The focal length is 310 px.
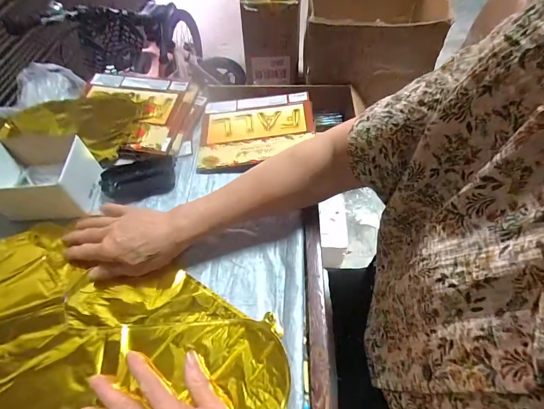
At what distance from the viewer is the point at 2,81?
2.832ft

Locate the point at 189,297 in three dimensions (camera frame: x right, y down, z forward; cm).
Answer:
(-10.1, 11.4, 38.3)

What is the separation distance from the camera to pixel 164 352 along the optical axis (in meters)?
0.354

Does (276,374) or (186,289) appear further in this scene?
(186,289)

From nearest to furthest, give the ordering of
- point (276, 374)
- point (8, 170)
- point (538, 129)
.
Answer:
point (538, 129) < point (276, 374) < point (8, 170)

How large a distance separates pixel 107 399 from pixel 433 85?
0.430 m

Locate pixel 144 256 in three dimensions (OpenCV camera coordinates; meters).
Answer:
(-0.155, 0.062, 0.376)

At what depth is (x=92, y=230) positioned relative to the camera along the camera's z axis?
41.0cm

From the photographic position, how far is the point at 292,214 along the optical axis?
16.33 inches

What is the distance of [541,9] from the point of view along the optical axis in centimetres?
19.6

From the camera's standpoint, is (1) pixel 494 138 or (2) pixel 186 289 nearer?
(1) pixel 494 138

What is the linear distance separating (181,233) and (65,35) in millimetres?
867

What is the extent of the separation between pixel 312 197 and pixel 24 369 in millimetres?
382

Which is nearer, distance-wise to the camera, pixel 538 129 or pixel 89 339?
pixel 538 129

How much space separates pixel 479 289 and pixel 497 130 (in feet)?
0.376

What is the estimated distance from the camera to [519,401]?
180 millimetres

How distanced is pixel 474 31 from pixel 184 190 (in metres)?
1.764

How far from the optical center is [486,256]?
0.698 ft

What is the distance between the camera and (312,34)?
117.5 cm

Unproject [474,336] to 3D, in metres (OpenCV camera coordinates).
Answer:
(0.136, 0.089, 0.209)

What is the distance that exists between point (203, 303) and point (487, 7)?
1788 mm

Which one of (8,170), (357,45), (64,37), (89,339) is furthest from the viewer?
(357,45)

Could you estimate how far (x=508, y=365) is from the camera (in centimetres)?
18.8
